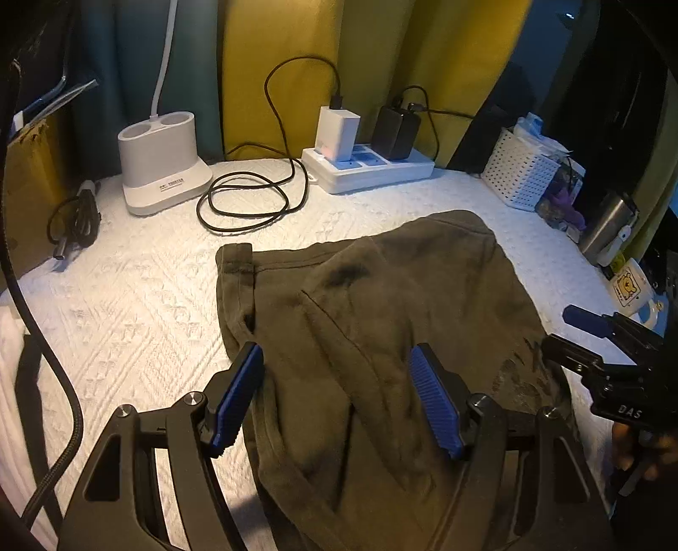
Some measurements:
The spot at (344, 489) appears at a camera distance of 9.8 centimeters.
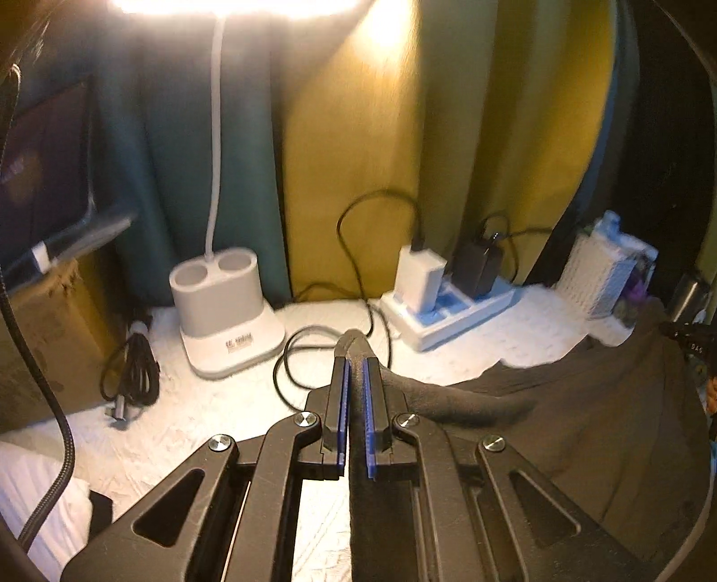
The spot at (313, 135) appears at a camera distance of 19.7 centimeters.
